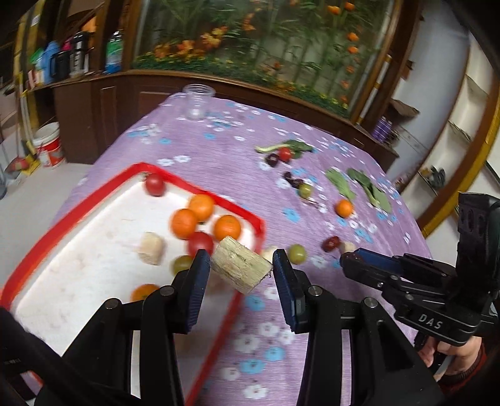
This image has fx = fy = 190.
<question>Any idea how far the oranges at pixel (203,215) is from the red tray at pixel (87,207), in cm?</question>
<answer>14.7 centimeters</answer>
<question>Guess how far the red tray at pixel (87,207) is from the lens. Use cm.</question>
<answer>17.7 centimeters</answer>
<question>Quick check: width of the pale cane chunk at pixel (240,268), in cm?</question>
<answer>3.3 centimeters</answer>
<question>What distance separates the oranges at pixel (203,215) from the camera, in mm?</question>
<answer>225 millimeters</answer>
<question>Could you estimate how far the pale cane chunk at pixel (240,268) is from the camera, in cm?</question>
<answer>10.8 centimeters</answer>
